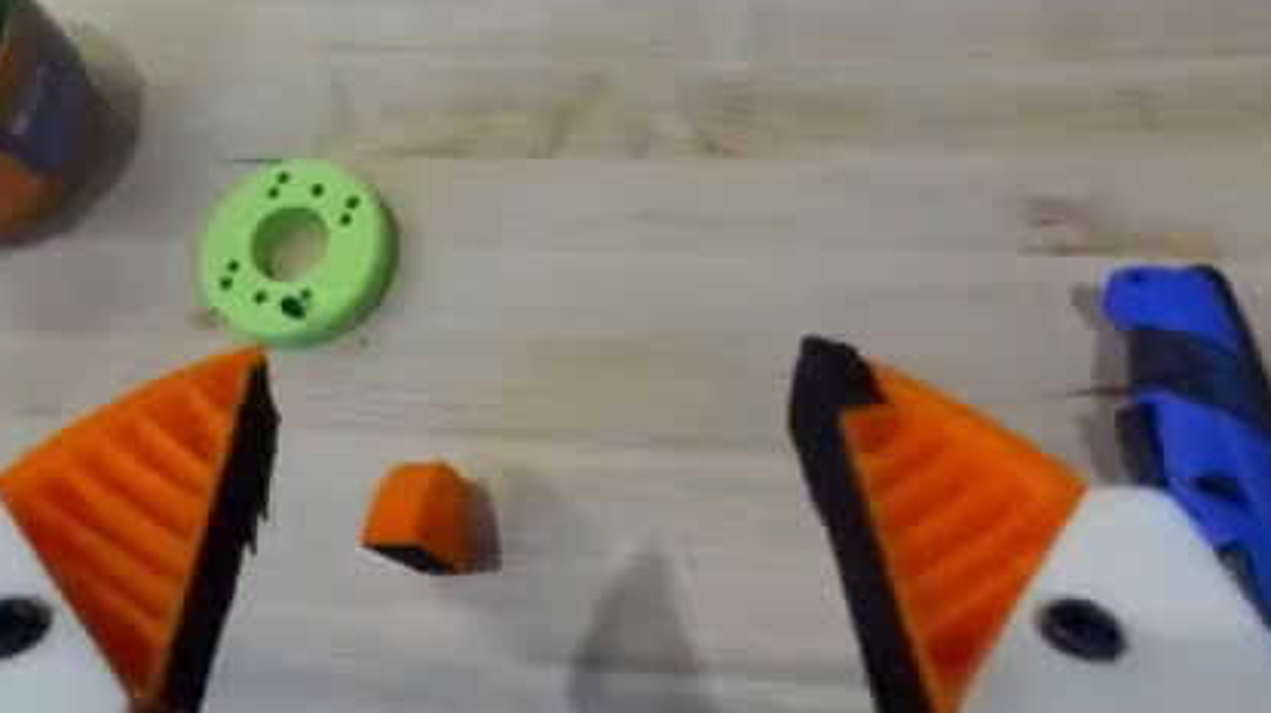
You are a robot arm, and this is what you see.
Input: Is the lime-green disc near (295,292) more than 40 mm in width?
Output: yep
Input: I'd like the distance from the camera to the lime-green disc near (295,292). Measure in mm.
Output: 503 mm
